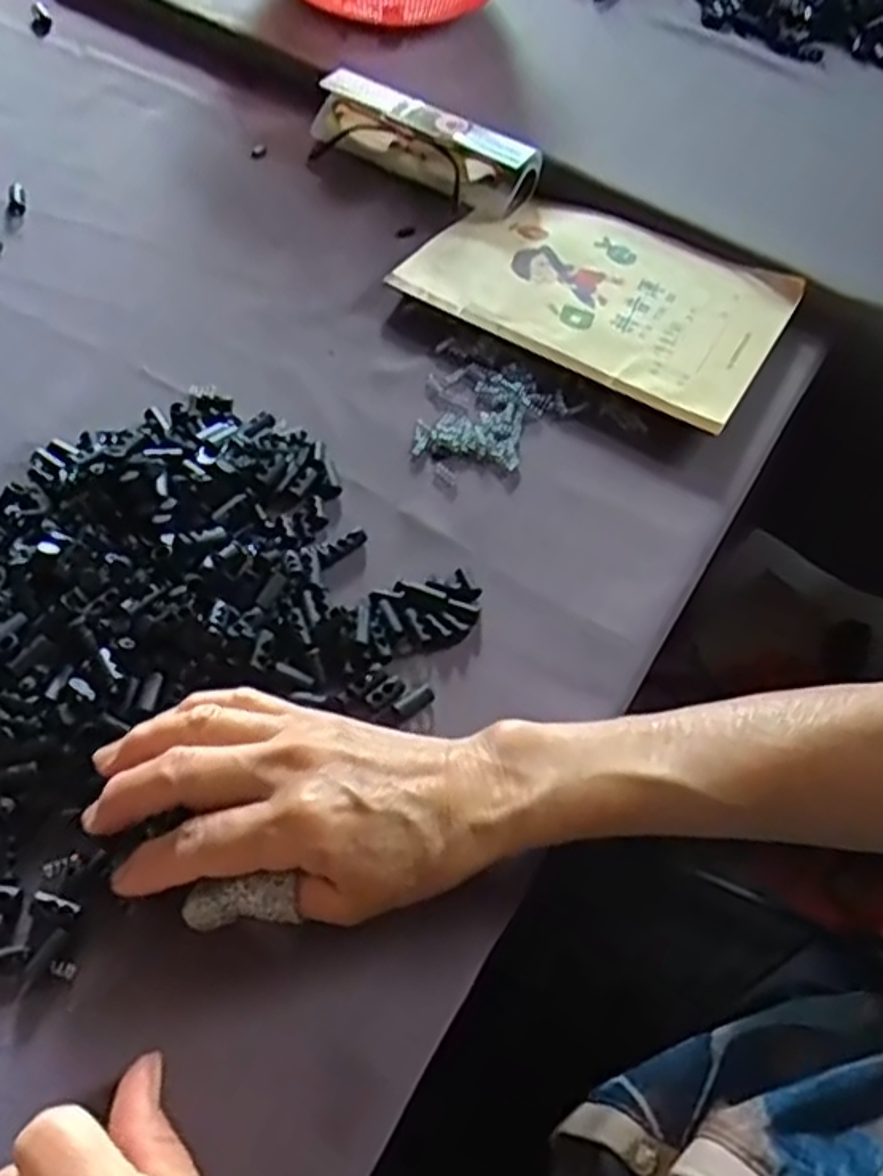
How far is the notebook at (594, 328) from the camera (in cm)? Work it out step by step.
Edges: (437, 233), (757, 374)
True size: about 20.5 cm
Size in pixels = sqrt((757 - 437)^2 + (374 - 233)^2) = 350 px
Focal length: about 900 px
Distance from the camera = focal length * true size / size in pixels = 900 * 20.5 / 350 = 52.7 cm
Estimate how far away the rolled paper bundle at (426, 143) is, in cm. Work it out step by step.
Edges: (321, 103), (535, 189)
True size: about 14.8 cm
Size in pixels = sqrt((535 - 321)^2 + (189 - 103)^2) = 231 px
Distance from the camera = focal length * true size / size in pixels = 900 * 14.8 / 231 = 57.7 cm
